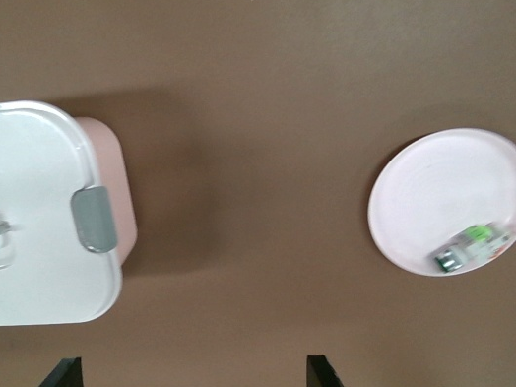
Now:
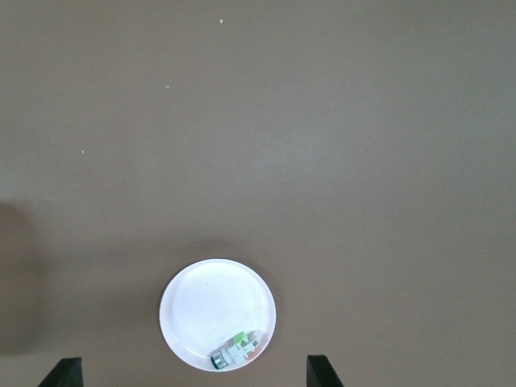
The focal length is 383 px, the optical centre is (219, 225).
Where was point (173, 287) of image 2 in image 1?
[386, 173]
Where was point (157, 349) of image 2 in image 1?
[358, 252]
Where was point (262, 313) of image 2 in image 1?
[507, 199]
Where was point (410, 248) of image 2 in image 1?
out of view
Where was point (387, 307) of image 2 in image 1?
out of view
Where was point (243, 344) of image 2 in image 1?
[488, 240]
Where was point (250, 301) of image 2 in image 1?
[491, 184]
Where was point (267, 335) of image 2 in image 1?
[515, 226]
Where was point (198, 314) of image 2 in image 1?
[416, 207]
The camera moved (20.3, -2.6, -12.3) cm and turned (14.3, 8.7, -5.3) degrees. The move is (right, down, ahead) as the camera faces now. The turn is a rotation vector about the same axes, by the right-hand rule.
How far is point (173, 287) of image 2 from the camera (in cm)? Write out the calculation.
Match in image 1: (386, 173)
Lens distortion: small
With the camera's turn undone = (386, 173) rotated by (-14.3, -8.7, 5.3) degrees = (320, 282)
Disparity in x = 320 - 173 = 147 px
Pixels from centre = 320 - 219 = 101 px
Depth = (focal length * move right - pixels from centre * move ahead) / disparity = (383 * 20.3 - 101 * (-12.3)) / 147 = (7774.9 - (-1242.3)) / 147 = 9017.2 / 147 = 61.3 cm
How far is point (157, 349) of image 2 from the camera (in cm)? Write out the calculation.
Match in image 1: (358, 252)
Lens distortion: small
With the camera's turn undone = (358, 252) rotated by (-14.3, -8.7, 5.3) degrees = (293, 359)
Disparity in x = 293 - 157 = 136 px
Pixels from centre = 293 - 219 = 74 px
Depth = (focal length * move right - pixels from centre * move ahead) / disparity = (383 * 20.3 - 74 * (-12.3)) / 136 = (7774.9 - (-910.2)) / 136 = 8685.1 / 136 = 63.9 cm
